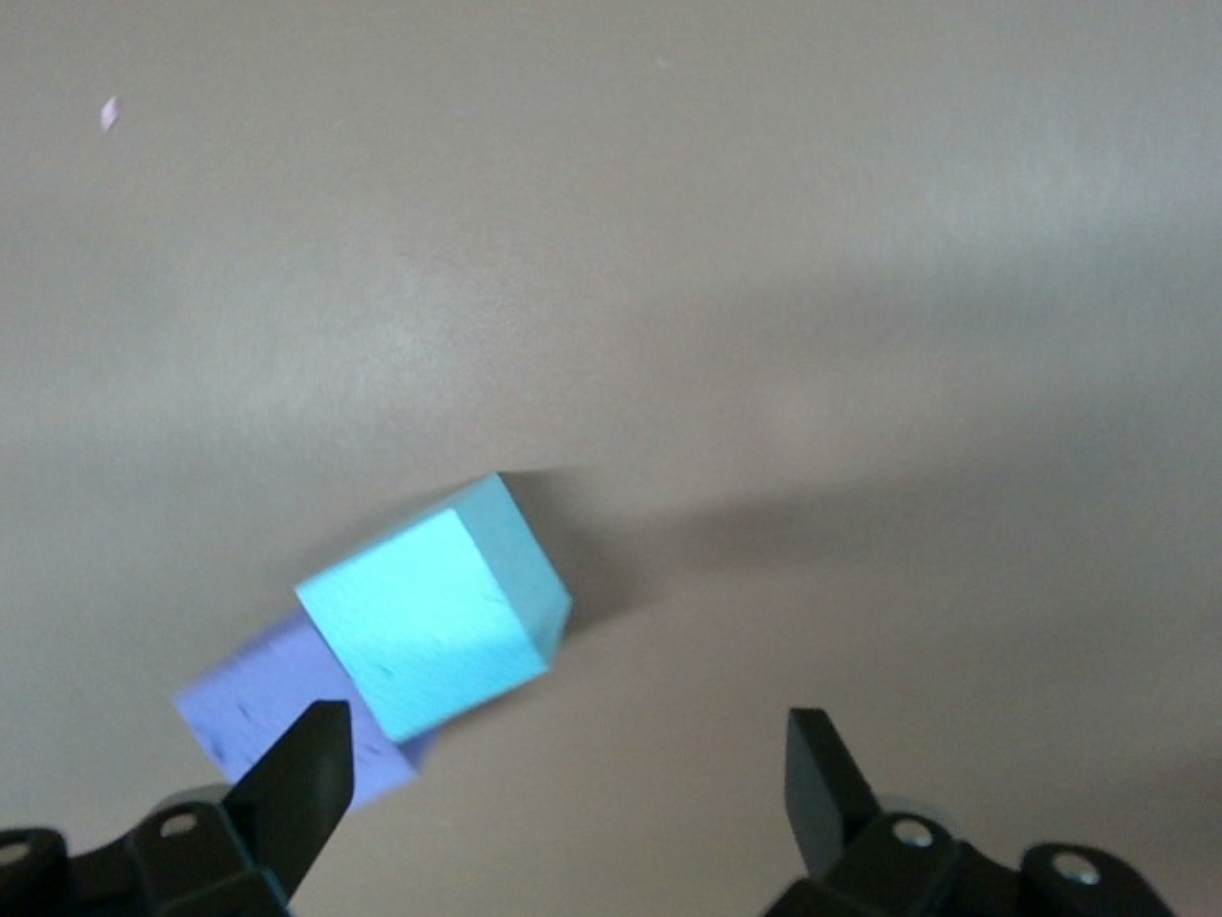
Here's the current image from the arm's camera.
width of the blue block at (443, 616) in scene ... 7.8 centimetres
